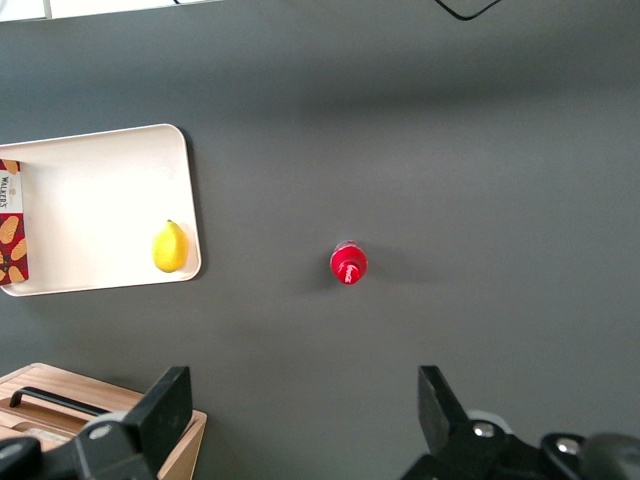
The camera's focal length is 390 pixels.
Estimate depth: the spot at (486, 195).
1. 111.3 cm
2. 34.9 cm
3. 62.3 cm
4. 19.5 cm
3
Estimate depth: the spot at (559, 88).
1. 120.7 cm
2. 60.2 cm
2
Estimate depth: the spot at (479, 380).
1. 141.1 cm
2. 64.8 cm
2
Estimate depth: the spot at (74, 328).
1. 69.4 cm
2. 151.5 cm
1
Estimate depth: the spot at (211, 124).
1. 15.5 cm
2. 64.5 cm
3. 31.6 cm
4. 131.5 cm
2
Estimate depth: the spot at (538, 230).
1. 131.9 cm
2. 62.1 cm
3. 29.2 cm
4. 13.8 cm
2
